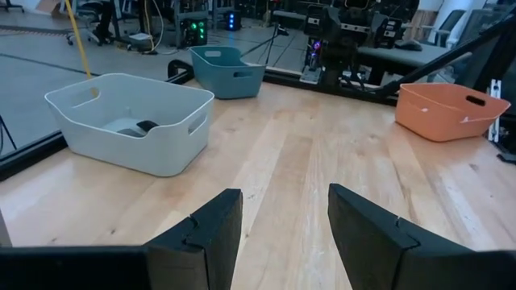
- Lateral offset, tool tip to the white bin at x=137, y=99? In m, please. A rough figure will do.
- left: 0.22 metres
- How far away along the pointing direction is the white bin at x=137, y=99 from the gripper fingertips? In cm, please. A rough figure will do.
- about 35 centimetres
